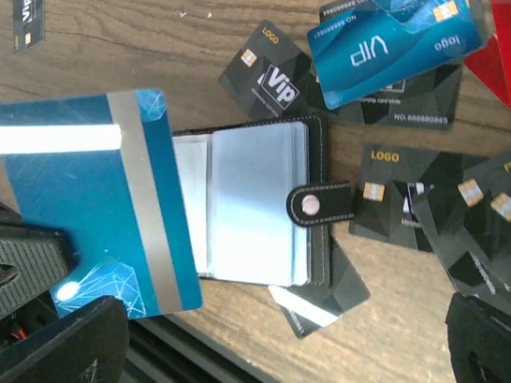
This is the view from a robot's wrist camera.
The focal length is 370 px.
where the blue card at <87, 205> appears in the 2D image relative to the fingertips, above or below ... above
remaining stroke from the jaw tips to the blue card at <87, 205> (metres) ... 0.036
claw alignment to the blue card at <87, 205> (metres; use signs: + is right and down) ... [-0.067, -0.014]
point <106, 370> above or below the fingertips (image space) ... below
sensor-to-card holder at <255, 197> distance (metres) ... 0.223
